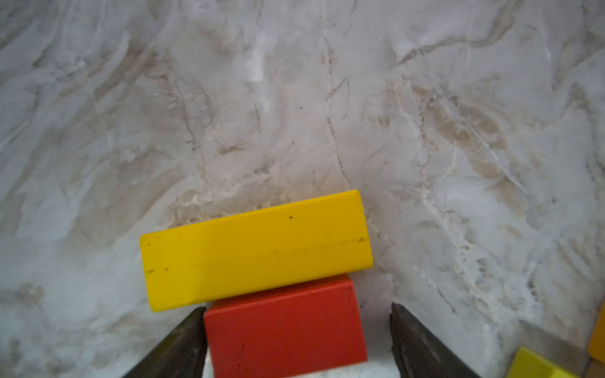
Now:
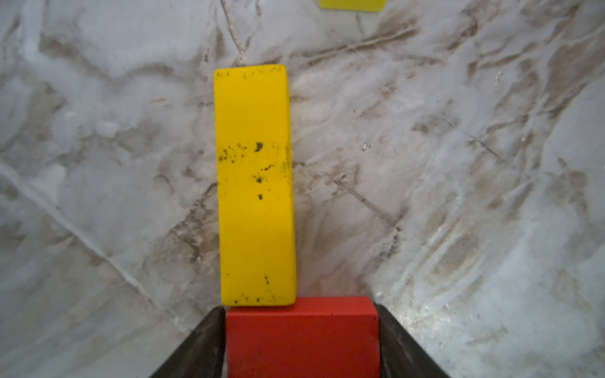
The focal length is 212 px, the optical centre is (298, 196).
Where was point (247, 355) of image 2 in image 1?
moved
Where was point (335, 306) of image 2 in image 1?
moved
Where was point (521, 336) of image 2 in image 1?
out of view
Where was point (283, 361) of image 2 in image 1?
moved
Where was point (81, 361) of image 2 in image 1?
out of view
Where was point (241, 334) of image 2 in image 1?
moved
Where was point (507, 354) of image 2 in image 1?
out of view
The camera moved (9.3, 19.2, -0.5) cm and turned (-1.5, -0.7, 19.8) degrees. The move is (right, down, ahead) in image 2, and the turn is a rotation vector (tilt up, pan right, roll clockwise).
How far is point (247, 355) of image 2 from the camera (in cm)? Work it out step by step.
Match in image 1: it moved, so can't triangulate
Depth by eye: about 7.9 cm
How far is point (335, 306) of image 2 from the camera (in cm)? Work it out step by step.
Match in image 1: it moved, so can't triangulate
Depth by eye: about 8.6 cm
